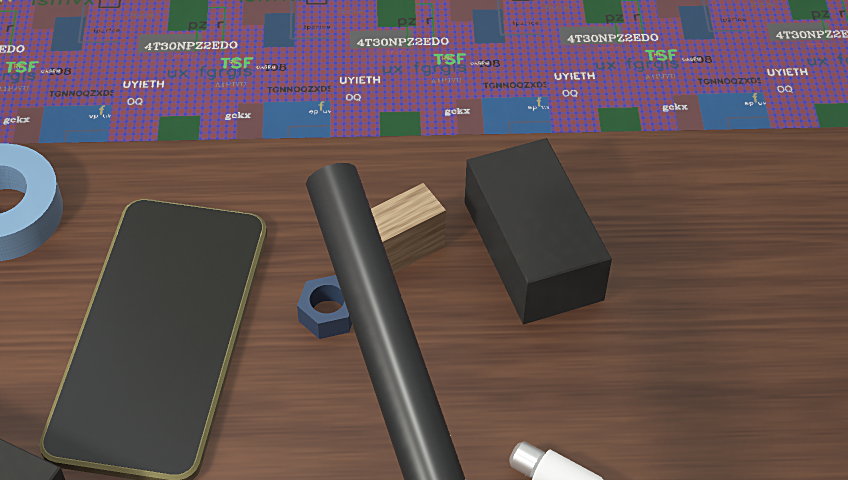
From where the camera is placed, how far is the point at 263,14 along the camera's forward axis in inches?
81.64

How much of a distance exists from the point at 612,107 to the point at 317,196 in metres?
1.404

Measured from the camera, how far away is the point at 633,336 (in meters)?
0.740

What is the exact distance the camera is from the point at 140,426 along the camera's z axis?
698 mm

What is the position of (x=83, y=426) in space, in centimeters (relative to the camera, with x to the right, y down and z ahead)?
(-15.5, 8.5, 69.7)

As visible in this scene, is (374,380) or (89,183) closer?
(374,380)

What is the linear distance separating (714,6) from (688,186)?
1.352 meters

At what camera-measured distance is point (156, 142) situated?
811 mm

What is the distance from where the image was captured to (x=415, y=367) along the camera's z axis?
0.578m

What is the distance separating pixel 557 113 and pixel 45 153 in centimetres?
122.8

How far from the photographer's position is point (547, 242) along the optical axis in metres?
0.729

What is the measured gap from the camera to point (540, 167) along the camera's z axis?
75.6 cm

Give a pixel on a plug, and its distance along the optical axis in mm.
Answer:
(547, 464), 678 mm

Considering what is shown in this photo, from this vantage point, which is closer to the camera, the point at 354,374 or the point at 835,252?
the point at 354,374

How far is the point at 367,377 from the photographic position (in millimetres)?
724

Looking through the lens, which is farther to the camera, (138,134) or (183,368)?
(138,134)

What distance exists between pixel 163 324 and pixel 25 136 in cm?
127.7

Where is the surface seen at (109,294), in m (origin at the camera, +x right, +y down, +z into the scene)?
(-0.152, 0.026, 0.742)

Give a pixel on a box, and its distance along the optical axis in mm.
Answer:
(536, 231), 732 mm
